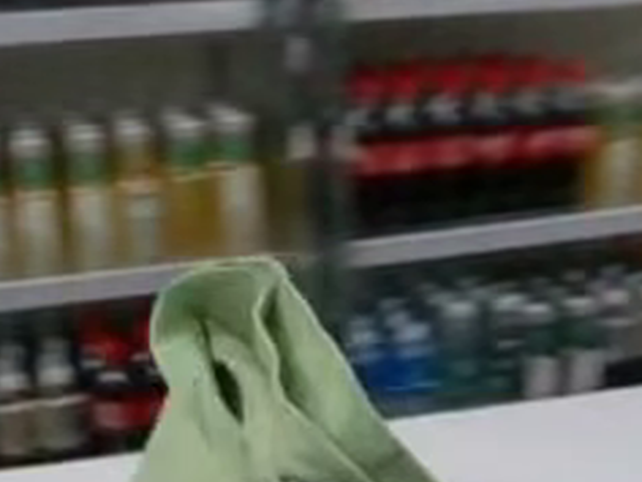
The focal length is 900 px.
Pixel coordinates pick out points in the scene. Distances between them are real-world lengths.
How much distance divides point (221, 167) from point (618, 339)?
75.0 centimetres

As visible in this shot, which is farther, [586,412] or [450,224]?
[450,224]

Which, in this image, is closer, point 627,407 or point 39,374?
point 627,407

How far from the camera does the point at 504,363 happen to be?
4.951 feet

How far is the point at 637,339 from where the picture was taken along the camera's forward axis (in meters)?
1.56

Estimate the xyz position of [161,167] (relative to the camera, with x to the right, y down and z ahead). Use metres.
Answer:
(-0.234, -0.106, 1.296)

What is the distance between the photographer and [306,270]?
132.9 centimetres

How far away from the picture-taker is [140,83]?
4.959ft

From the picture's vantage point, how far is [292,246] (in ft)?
4.33

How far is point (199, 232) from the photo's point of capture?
1.29 meters

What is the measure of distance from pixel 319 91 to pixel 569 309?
0.59 meters

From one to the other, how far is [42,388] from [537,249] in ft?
3.18

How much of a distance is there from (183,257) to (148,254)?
52 millimetres

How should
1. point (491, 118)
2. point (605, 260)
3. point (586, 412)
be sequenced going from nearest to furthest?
point (586, 412)
point (491, 118)
point (605, 260)

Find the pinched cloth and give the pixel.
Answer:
(251, 390)

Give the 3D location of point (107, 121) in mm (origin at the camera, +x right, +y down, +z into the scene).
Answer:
(-328, -182, 1353)

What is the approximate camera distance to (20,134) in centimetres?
122.9

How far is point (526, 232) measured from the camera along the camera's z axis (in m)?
1.46
